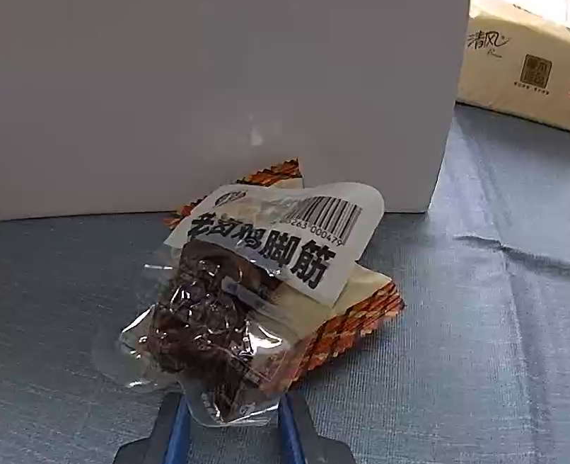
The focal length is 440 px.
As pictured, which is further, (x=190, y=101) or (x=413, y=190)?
(x=413, y=190)

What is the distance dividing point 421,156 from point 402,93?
0.032m

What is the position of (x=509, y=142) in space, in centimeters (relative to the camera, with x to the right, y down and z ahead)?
(15.2, -6.4, 26.3)

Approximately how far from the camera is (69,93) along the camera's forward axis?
0.151 m

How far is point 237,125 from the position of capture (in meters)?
0.168

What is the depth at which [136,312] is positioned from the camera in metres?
0.153

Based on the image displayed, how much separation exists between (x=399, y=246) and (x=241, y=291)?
81 millimetres

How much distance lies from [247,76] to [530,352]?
0.484ft

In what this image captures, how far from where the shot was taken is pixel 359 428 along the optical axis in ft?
0.402

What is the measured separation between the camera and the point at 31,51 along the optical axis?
0.137 meters

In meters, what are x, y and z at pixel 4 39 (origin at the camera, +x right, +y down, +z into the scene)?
(-0.103, -0.080, 0.131)

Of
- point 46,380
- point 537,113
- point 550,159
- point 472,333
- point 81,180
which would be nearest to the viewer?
point 46,380

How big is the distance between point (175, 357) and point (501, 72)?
291mm

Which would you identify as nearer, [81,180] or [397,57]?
[397,57]

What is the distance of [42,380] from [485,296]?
173 millimetres

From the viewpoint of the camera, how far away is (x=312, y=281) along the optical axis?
0.133 meters

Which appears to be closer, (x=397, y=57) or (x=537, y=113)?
(x=397, y=57)

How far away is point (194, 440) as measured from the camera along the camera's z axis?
118mm

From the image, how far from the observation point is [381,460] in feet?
0.376

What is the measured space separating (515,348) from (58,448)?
0.543 ft

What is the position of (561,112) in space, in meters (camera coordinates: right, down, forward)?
(0.217, -0.100, 0.282)

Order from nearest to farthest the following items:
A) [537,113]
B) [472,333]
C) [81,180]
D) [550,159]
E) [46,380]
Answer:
[46,380]
[472,333]
[81,180]
[550,159]
[537,113]

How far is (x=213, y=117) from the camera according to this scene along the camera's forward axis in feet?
0.543
